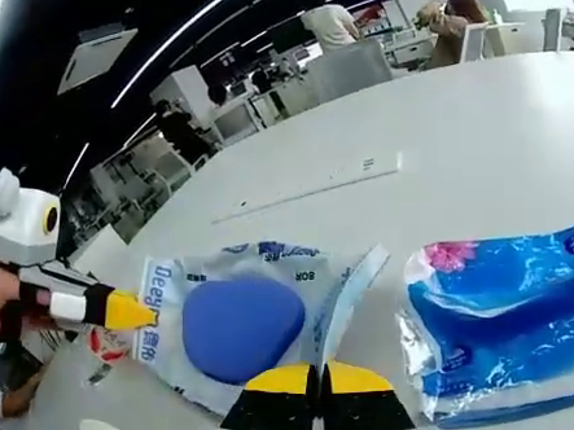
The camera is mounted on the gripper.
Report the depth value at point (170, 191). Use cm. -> 316.1 centimeters.
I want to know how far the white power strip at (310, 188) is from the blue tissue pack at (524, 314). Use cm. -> 29.1 centimeters.
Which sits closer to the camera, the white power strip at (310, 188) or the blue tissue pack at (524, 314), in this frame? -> The blue tissue pack.
